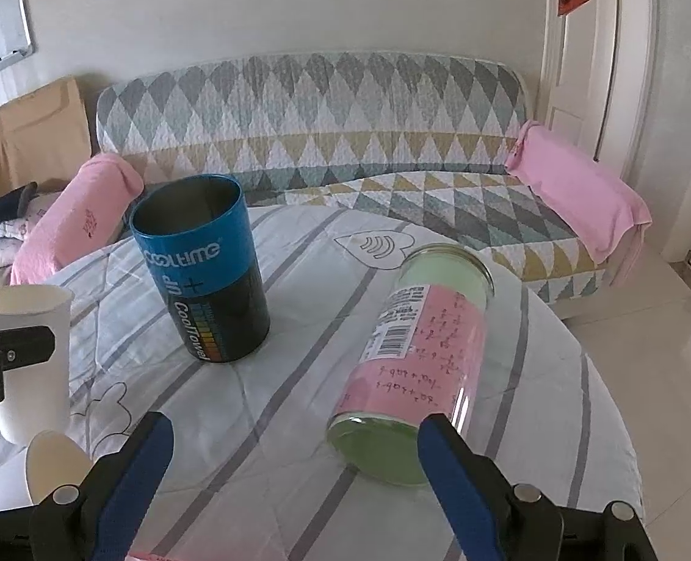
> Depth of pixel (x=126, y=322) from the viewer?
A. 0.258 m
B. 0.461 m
A
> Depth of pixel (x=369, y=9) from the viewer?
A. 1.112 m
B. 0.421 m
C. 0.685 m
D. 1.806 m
A
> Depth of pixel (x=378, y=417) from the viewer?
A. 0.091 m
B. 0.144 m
B
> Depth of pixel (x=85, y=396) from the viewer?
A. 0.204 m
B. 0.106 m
A
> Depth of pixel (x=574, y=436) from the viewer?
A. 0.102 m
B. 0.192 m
B
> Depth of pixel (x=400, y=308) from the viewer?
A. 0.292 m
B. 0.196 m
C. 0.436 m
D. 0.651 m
B
